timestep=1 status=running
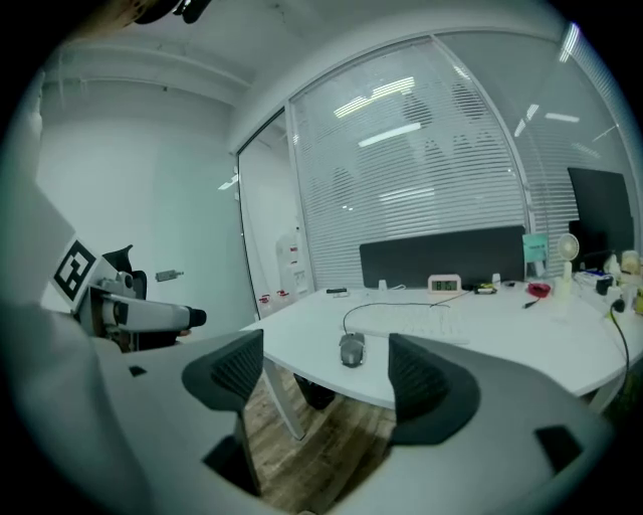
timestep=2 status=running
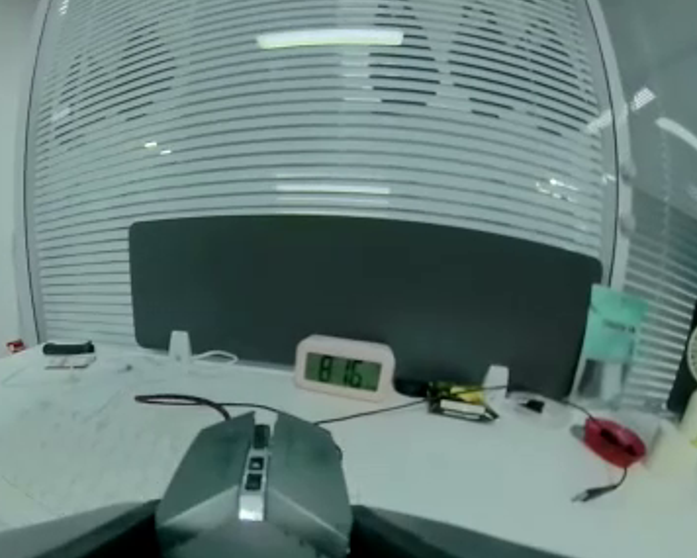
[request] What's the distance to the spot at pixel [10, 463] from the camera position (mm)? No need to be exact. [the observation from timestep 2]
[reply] 118 mm
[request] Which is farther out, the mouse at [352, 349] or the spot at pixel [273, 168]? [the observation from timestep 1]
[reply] The spot at pixel [273, 168]
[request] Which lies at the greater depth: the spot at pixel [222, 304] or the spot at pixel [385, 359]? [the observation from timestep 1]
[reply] The spot at pixel [222, 304]
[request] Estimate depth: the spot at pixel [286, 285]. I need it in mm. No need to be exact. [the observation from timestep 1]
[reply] 2175 mm
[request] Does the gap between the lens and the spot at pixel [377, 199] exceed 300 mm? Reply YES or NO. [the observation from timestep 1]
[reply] YES
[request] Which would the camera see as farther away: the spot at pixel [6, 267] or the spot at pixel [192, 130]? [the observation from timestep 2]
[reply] The spot at pixel [6, 267]
